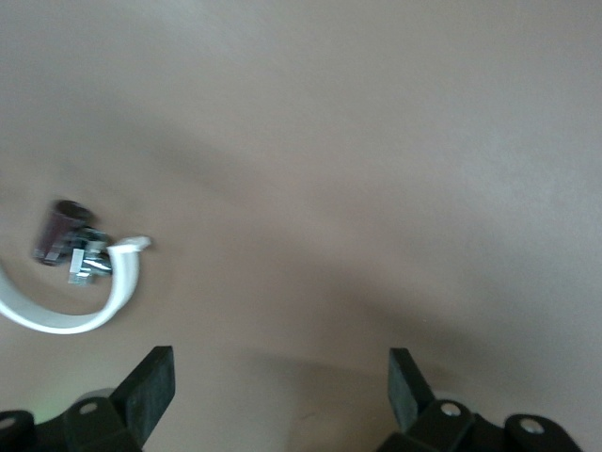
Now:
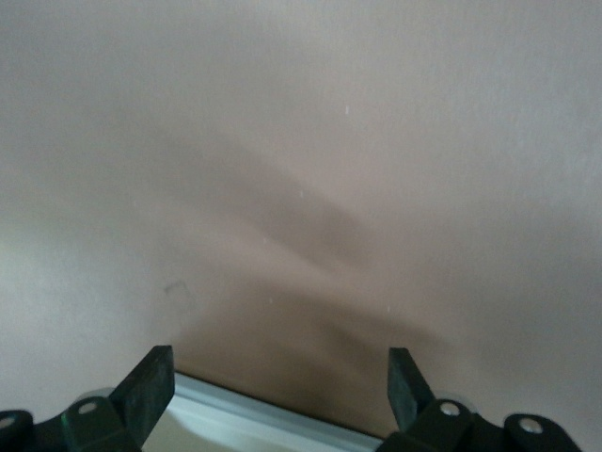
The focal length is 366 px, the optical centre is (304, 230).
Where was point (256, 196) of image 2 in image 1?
[368, 363]
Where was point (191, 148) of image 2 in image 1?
[329, 341]
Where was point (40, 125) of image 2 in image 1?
[226, 331]
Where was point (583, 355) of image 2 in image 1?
hidden
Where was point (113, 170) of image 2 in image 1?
[274, 354]
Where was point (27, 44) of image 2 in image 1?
[226, 290]
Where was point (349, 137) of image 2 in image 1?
[424, 333]
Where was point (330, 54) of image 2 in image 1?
[415, 296]
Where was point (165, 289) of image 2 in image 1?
[301, 417]
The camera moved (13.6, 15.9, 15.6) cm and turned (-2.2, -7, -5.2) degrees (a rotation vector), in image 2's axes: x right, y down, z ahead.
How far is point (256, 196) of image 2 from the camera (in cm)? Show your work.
In image 1: (368, 363)
Lens distortion: small
With the camera's turn undone = (368, 363) rotated by (2.2, 7, 5.2) degrees = (402, 358)
Disparity in y = 358 - 196 = 162 px
Pixels from centre = 358 - 230 = 128 px
Depth = (focal length * move down - pixels from centre * move ahead) / disparity = (366 * 15.9 - 128 * 15.6) / 162 = (5819.4 - 1996.8) / 162 = 3822.6 / 162 = 23.6 cm
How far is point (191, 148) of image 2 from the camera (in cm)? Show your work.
In image 1: (329, 341)
Lens distortion: small
With the camera's turn undone = (329, 341) rotated by (2.2, 7, 5.2) degrees = (364, 331)
Disparity in y = 331 - 148 = 183 px
Pixels from centre = 331 - 230 = 101 px
Depth = (focal length * move down - pixels from centre * move ahead) / disparity = (366 * 15.9 - 101 * 15.6) / 183 = (5819.4 - 1575.6) / 183 = 4243.8 / 183 = 23.2 cm
